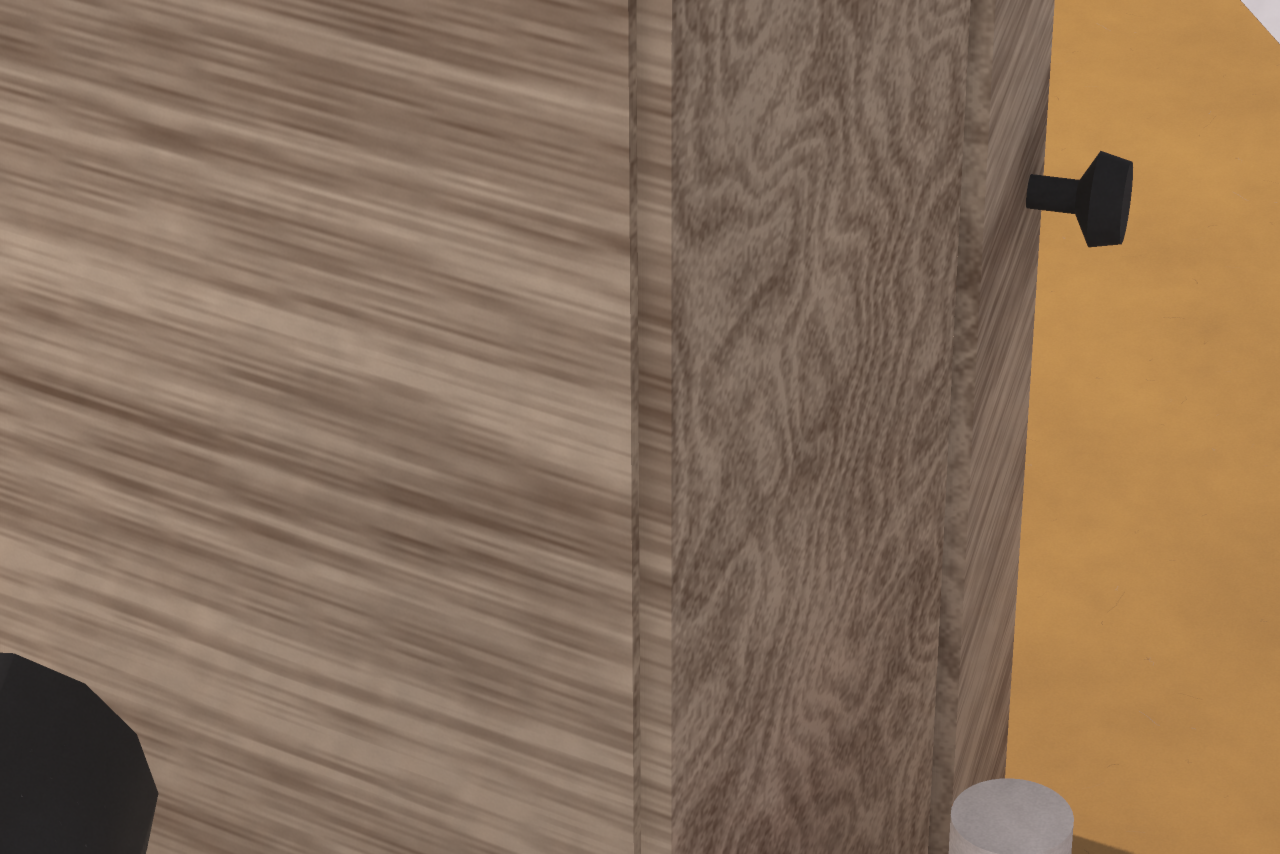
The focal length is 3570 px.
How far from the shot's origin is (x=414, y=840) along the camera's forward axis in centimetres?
91.6

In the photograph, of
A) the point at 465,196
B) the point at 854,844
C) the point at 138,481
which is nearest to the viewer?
the point at 465,196

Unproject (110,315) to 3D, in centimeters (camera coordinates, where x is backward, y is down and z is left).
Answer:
(-88.0, -2.7, 13.0)

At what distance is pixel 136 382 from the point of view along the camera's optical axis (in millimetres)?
887

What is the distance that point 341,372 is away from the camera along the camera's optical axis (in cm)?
84.9

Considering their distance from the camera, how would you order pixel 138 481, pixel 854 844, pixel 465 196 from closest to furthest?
1. pixel 465 196
2. pixel 138 481
3. pixel 854 844

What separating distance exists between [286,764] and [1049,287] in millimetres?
618

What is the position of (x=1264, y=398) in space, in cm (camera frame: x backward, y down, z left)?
(-139.5, -1.1, -24.4)

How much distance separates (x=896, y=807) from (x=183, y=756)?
20.5 centimetres

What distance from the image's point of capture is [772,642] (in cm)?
89.7

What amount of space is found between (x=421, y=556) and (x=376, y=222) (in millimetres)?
91

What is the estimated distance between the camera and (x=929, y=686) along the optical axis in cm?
100.9

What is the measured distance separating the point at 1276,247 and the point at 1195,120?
0.116 m

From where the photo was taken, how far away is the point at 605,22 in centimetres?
75.9

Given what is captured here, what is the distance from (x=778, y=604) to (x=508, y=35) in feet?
0.614

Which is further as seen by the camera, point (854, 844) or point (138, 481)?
point (854, 844)

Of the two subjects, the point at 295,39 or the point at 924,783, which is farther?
the point at 924,783

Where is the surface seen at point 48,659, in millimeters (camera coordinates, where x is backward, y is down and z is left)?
(-956, 62, 158)

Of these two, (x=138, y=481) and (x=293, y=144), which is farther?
(x=138, y=481)

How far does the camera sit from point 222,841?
0.956 meters

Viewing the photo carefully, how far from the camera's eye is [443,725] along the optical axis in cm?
89.0

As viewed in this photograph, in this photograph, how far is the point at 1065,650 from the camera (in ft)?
4.117

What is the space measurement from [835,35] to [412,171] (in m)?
0.105
